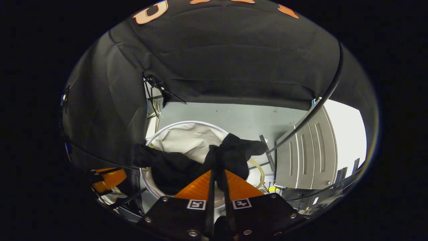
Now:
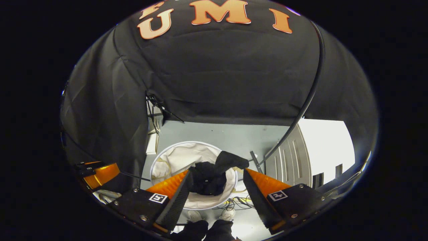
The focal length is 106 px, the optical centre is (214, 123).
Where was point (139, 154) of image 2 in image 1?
[138, 141]
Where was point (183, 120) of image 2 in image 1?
[186, 100]
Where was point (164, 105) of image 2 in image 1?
[163, 85]
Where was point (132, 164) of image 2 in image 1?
[129, 152]
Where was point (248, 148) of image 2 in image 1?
[257, 132]
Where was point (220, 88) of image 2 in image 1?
[226, 63]
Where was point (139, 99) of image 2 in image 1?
[136, 81]
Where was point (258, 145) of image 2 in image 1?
[269, 129]
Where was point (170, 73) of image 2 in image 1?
[168, 50]
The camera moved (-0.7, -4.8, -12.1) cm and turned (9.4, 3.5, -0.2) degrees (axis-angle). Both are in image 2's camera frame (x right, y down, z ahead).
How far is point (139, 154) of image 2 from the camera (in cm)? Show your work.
In image 1: (138, 141)
Lens distortion: too large to triangulate
Estimated depth ≈ 89.3 cm
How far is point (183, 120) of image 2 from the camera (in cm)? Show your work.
In image 1: (186, 100)
Lens distortion: small
With the camera's turn undone = (186, 100) rotated by (-9.4, -3.5, 0.2) degrees = (180, 117)
Shift in x = 180 - 183 = -3 px, too small to triangulate
Estimated depth ≈ 123.4 cm
